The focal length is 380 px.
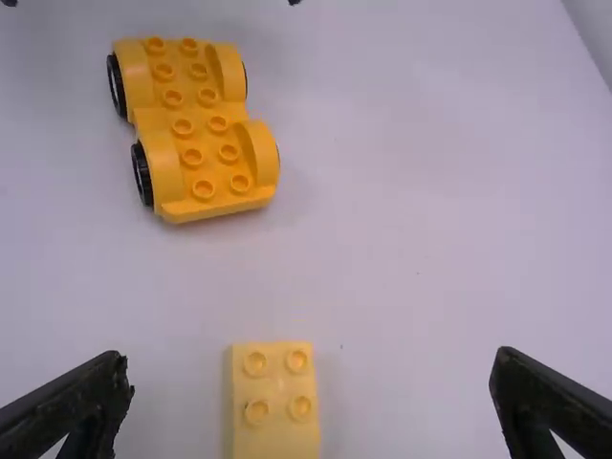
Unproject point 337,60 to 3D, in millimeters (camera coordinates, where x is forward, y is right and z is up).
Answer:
(255, 20, 118)

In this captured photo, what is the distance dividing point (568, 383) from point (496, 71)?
0.329 meters

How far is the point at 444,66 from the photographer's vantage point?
0.300 m

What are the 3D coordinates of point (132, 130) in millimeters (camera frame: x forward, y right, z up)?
(180, -84, 50)

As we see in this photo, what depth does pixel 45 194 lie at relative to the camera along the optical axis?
154 millimetres

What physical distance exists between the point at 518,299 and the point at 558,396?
0.576ft

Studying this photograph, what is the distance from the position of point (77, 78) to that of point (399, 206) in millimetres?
180

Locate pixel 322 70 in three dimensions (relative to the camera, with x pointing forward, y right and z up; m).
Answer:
(0.246, 0.010, 0.108)

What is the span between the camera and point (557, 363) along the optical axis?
0.708ft

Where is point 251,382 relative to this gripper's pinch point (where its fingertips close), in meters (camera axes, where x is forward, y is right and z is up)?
(0.039, -0.020, -0.018)

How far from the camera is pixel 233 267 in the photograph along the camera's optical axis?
0.558ft

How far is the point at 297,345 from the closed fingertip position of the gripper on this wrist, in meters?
0.052

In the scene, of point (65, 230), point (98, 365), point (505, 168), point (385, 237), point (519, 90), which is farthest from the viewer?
point (519, 90)

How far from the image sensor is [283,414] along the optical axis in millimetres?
132

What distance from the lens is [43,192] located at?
15.4cm

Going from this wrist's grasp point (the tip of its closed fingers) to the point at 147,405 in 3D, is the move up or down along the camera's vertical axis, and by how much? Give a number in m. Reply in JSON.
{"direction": "down", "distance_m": 0.028}

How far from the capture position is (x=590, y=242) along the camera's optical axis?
0.275m

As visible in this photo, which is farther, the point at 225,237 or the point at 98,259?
the point at 225,237

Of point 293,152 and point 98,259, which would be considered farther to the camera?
point 293,152

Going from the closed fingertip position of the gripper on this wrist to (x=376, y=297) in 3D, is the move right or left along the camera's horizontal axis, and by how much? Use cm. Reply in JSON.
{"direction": "right", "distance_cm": 3.4}

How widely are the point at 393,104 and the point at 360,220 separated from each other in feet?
0.330

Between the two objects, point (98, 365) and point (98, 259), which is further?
point (98, 259)

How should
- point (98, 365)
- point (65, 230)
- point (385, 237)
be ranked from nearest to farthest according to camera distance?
point (98, 365), point (65, 230), point (385, 237)

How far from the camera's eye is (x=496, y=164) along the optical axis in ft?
0.891

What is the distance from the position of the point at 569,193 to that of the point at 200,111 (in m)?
0.282

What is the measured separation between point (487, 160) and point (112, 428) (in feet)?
0.893

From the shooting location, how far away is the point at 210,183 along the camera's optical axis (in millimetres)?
155
